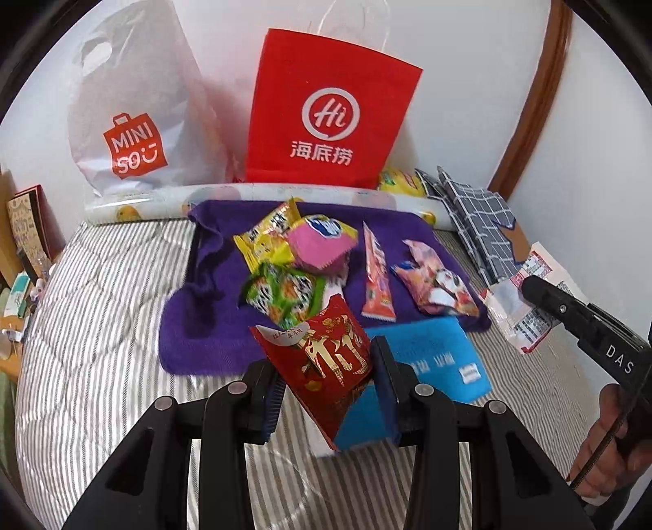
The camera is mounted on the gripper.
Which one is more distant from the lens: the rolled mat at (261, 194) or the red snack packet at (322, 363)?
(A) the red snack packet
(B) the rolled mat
(B) the rolled mat
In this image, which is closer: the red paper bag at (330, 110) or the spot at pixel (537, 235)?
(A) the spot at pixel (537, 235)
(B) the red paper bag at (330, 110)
(B) the red paper bag at (330, 110)
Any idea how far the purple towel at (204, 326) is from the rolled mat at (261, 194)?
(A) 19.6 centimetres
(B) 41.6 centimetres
(A) 19.6 centimetres
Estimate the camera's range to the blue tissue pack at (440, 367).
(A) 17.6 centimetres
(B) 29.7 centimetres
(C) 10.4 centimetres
(A) 17.6 centimetres
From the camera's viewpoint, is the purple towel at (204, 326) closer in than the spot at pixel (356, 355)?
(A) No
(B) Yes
(A) No
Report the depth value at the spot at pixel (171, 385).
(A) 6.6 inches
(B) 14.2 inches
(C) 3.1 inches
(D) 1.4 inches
(A) 6.6 inches
